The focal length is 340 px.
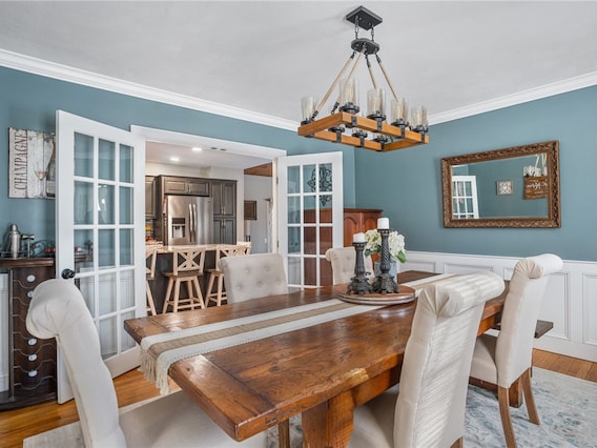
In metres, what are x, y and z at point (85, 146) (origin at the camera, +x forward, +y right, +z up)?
(2.55, -1.58, 0.57)

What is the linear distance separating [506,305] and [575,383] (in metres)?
1.45

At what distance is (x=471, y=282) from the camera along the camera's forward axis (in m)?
1.14

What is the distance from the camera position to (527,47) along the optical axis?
2.39m

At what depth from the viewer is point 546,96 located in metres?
3.14

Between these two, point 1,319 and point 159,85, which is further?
point 159,85

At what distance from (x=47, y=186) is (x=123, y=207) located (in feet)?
1.74

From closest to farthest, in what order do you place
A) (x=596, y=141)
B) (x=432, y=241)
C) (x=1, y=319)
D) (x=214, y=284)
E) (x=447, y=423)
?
(x=447, y=423) < (x=1, y=319) < (x=596, y=141) < (x=432, y=241) < (x=214, y=284)

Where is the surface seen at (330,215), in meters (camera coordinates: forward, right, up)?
(3.80, 0.36, 0.10)

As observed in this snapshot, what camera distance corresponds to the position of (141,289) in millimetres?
2975

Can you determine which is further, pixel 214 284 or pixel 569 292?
pixel 214 284

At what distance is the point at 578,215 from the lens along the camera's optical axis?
3004 mm

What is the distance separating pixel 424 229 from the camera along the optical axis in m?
4.09

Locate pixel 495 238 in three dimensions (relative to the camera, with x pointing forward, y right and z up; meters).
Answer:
(3.51, 2.03, -0.15)

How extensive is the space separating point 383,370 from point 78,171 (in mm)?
2482

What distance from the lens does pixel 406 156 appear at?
167 inches

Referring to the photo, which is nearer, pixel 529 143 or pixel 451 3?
pixel 451 3

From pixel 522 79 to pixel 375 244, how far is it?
215 centimetres

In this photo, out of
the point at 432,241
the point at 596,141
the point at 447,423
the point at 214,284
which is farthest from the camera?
the point at 214,284

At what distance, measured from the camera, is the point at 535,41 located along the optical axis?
231 cm

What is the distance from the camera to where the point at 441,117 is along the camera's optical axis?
3857 mm

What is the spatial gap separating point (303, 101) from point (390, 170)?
2674mm

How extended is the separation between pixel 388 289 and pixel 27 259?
235 centimetres
